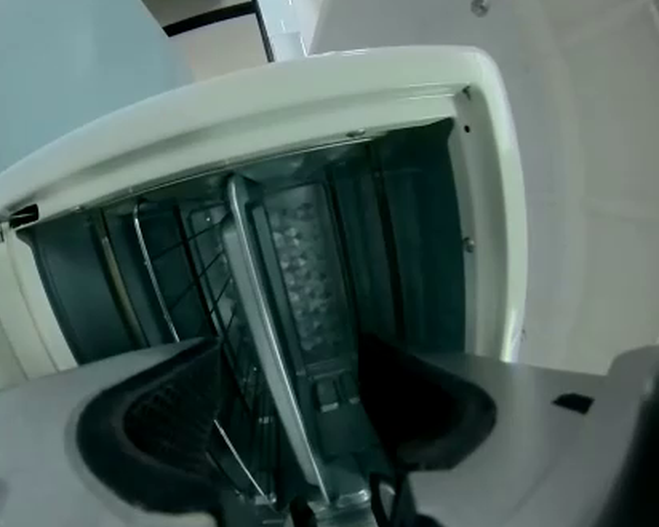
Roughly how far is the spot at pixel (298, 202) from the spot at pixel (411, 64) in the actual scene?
~0.257 metres
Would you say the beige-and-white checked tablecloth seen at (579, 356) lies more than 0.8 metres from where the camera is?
Beige-and-white checked tablecloth not found
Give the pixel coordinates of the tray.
(296, 278)
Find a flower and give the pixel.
Not visible
